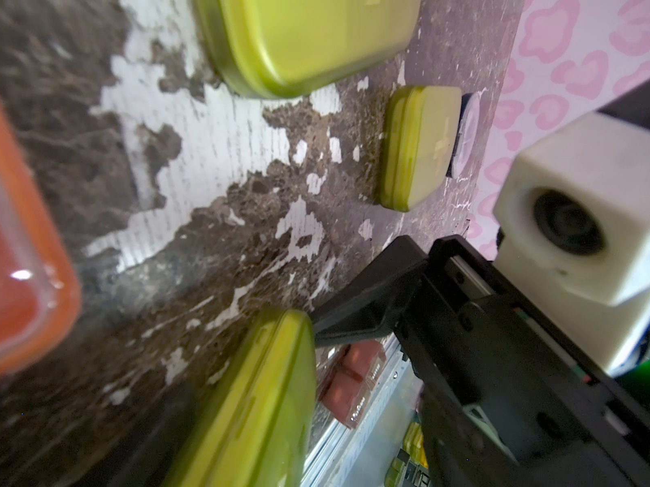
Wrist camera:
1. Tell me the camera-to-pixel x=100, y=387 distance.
~6.4 cm
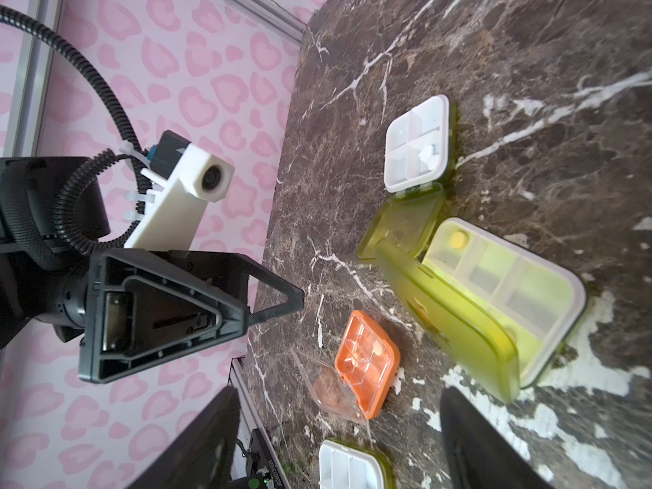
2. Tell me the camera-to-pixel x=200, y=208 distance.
~22.3 cm
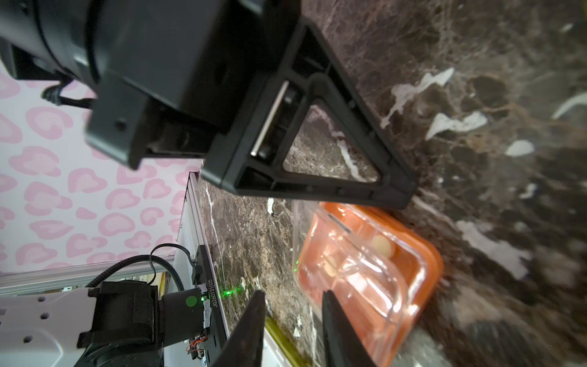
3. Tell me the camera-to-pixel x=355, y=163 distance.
~12.9 cm
